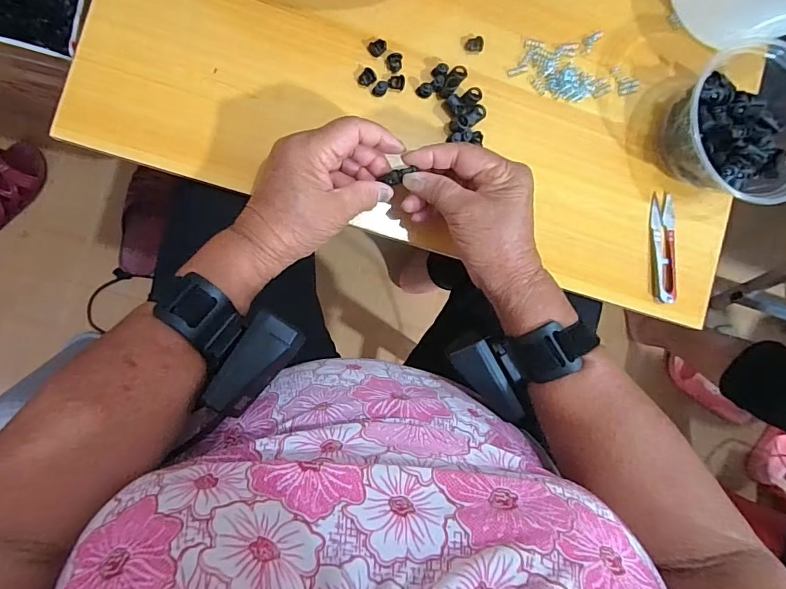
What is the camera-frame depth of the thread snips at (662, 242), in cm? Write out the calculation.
Opposite edges: (663, 194), (665, 304)
Physical size across the line of sight: about 10.3 cm
Apparent size = sqrt((665 - 663)^2 + (304 - 194)^2) = 110 px
Focal length: about 440 px
Depth = focal length * physical size / apparent size = 440 * 10.3 / 110 = 41.2 cm
